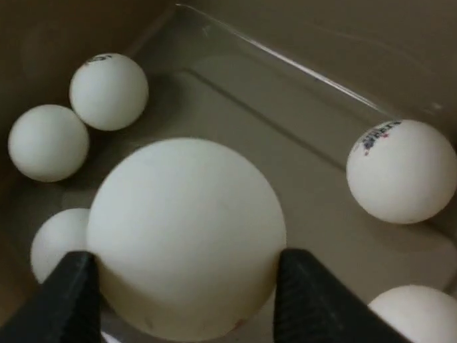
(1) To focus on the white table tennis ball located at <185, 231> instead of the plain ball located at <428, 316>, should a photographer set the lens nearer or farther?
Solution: Nearer.
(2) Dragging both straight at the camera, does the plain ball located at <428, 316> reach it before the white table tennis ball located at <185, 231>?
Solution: No.
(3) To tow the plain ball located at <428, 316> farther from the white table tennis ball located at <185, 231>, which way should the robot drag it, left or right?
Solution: Right.
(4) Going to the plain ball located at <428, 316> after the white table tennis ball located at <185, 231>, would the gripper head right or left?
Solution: Right.
